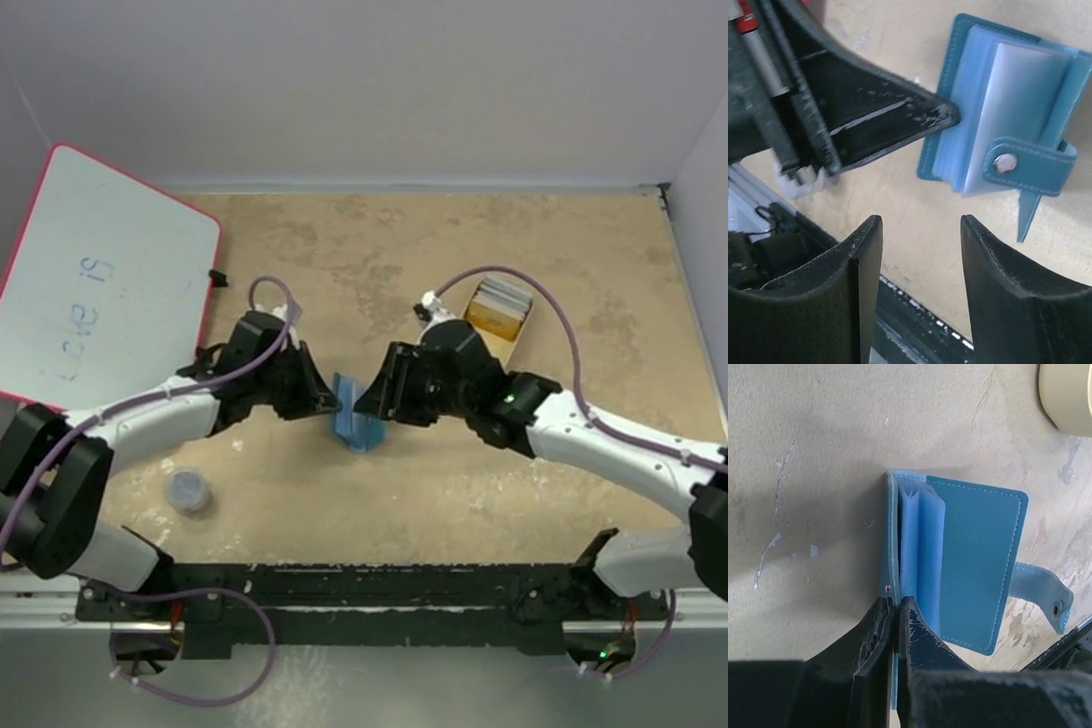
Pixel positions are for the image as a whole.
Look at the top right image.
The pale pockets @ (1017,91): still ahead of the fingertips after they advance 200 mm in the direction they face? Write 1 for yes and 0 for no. 0
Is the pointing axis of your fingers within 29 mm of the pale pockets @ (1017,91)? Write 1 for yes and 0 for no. 0
